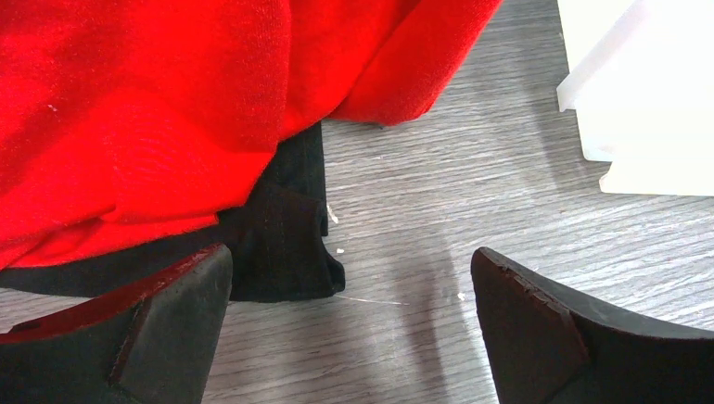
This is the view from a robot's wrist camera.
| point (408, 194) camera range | 187 millimeters. |
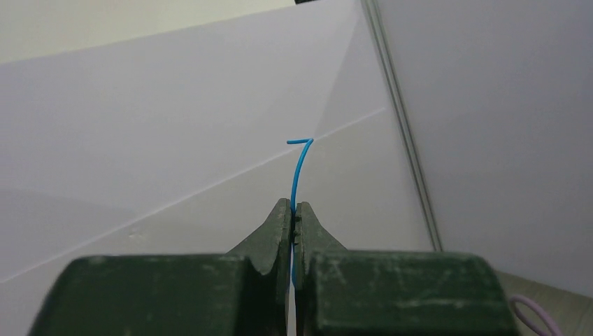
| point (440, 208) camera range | 1034 millimeters. |
